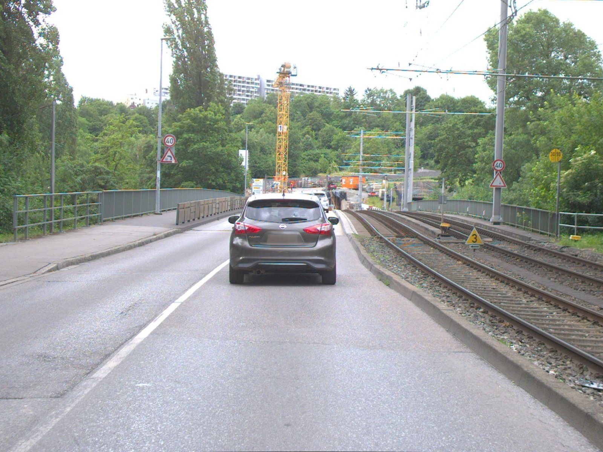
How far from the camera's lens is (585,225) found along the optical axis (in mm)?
47882

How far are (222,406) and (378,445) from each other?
68.4 inches

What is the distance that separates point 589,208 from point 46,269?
92.8ft

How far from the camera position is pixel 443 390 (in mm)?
10100

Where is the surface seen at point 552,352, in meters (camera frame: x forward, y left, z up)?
(14.71, -2.86, -1.43)

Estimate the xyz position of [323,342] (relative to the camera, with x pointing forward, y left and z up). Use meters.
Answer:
(13.13, -0.23, -1.18)

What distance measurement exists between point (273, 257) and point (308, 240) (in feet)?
1.96

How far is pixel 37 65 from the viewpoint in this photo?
46.4m

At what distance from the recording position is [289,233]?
20188 millimetres

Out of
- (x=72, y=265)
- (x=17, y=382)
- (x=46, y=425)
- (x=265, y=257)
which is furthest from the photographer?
(x=72, y=265)

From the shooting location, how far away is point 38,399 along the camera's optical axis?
975cm

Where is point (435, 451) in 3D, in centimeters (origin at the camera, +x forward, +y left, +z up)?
(783, -81, -136)

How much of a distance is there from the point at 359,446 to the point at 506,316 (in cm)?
1120

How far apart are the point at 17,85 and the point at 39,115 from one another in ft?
4.66

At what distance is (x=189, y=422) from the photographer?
8836 millimetres

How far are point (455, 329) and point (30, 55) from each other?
3311 cm

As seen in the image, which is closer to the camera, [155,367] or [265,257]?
[155,367]

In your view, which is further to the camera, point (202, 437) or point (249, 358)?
point (249, 358)

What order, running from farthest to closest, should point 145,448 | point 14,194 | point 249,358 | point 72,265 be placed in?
point 14,194, point 72,265, point 249,358, point 145,448

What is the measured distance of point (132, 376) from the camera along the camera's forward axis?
35.9 ft

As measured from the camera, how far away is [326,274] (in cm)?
2083

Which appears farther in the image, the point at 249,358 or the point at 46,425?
the point at 249,358

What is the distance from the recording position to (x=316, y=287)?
20451mm
